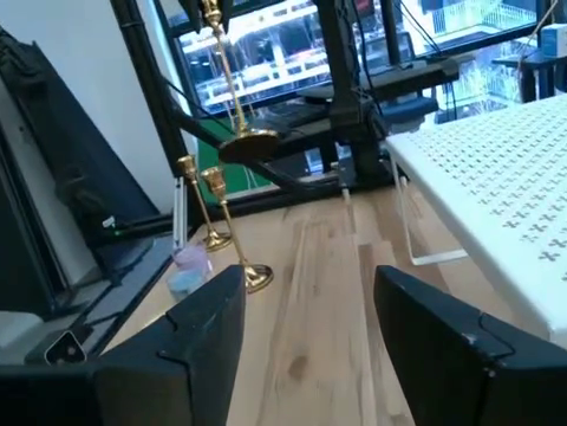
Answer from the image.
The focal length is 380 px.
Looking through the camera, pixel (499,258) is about 15.8 centimetres away.
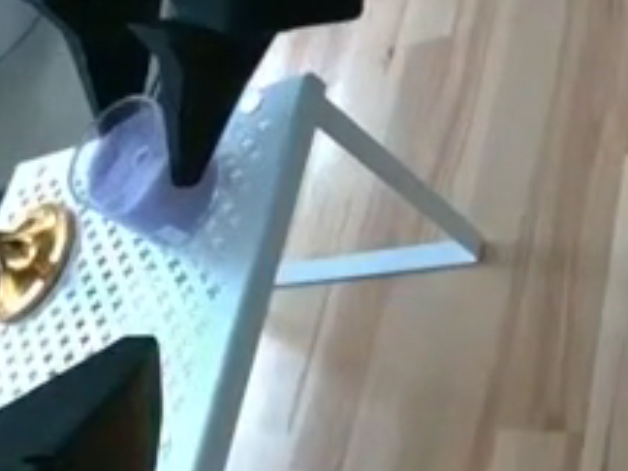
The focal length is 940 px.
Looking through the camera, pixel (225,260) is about 38.3 centimetres away.
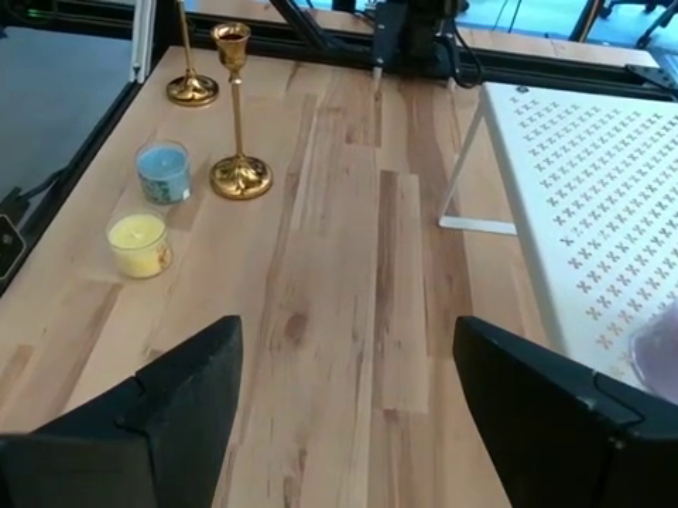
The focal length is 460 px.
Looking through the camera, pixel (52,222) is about 42.7 centimetres away.
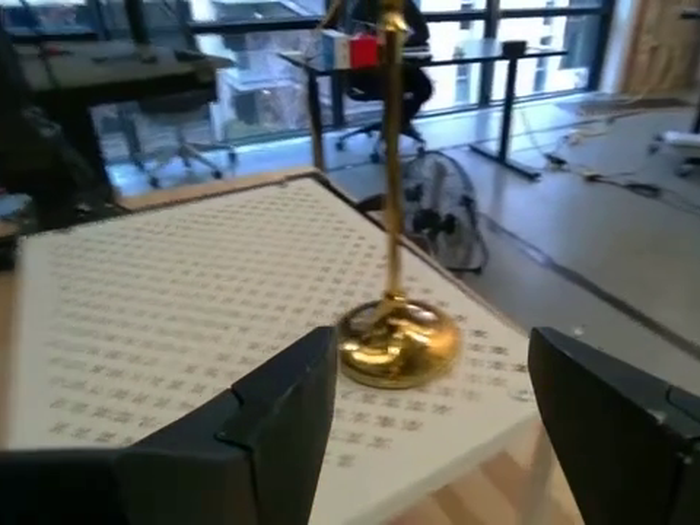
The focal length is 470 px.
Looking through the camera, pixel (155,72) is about 111.6 centimetres away.
